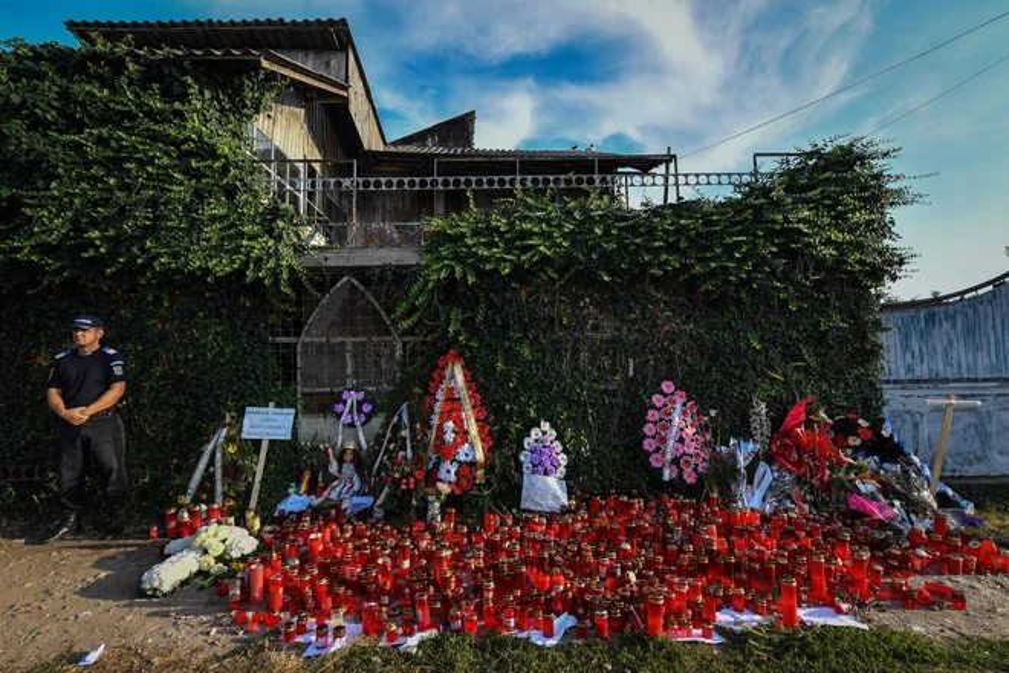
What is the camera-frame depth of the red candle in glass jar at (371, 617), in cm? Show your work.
Edges: (370, 601), (369, 636)
Real size across the line of sight ≈ 22.5 cm
Size in the image = √((370 - 369)² + (636 - 601)²) = 35 px
Focal length ≈ 550 px
Depth = focal length · real size / size in the image = 550 · 22.5 / 35 = 353.6 cm
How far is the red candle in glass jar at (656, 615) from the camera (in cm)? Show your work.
Edges: (654, 592), (656, 637)
Real size across the line of sight ≈ 27.4 cm
Size in the image = √((656 - 654)² + (637 - 592)²) = 45 px
Depth = focal length · real size / size in the image = 550 · 27.4 / 45 = 334.9 cm
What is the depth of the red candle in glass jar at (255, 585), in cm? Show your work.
Edges: (255, 560), (255, 605)
Real size across the line of sight ≈ 33.2 cm
Size in the image = 605 - 560 = 45 px
Depth = focal length · real size / size in the image = 550 · 33.2 / 45 = 405.8 cm
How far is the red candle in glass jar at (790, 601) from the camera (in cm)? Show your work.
Edges: (788, 576), (790, 627)
Real size across the line of sight ≈ 32.1 cm
Size in the image = √((790 - 788)² + (627 - 576)²) = 51 px
Depth = focal length · real size / size in the image = 550 · 32.1 / 51 = 346.2 cm
